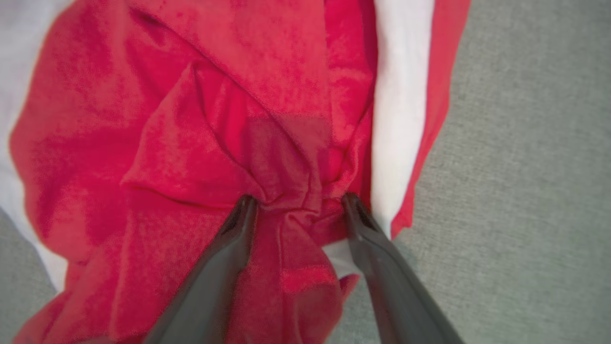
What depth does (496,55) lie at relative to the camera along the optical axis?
4.01 inches

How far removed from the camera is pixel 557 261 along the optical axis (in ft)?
0.352

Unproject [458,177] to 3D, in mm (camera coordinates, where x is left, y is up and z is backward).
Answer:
(-68, 2, -102)

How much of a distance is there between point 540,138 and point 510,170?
0.071 feet

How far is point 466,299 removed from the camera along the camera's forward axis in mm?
105

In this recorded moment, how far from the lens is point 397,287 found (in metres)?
0.063

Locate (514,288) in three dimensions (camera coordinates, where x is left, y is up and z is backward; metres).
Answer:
(-0.100, -0.051, -0.107)

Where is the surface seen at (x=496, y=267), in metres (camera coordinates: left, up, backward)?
(-0.089, -0.039, -0.105)

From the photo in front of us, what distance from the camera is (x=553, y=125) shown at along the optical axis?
105 millimetres

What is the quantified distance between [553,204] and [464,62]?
80mm

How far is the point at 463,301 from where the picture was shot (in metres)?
0.105

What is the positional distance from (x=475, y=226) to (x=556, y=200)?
4.5cm

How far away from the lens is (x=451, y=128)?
0.329 feet

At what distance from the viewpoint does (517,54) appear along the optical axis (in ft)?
0.337

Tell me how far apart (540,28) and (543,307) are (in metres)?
0.135

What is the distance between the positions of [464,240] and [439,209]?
19 mm

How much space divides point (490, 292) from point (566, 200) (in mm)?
58

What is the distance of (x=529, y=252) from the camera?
0.348 feet
